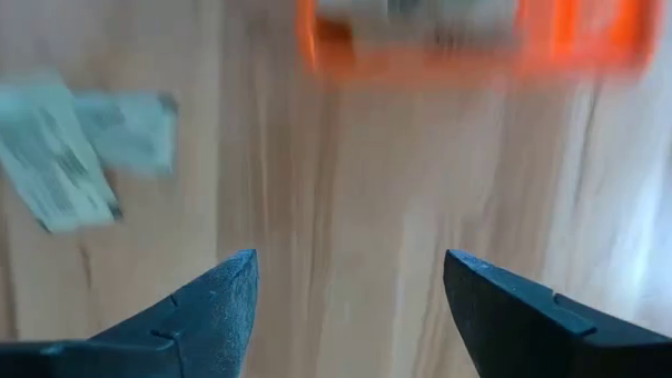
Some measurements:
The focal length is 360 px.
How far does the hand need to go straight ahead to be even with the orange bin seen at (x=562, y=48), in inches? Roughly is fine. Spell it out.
two inches
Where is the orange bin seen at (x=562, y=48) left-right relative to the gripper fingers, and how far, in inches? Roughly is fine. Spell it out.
three inches right
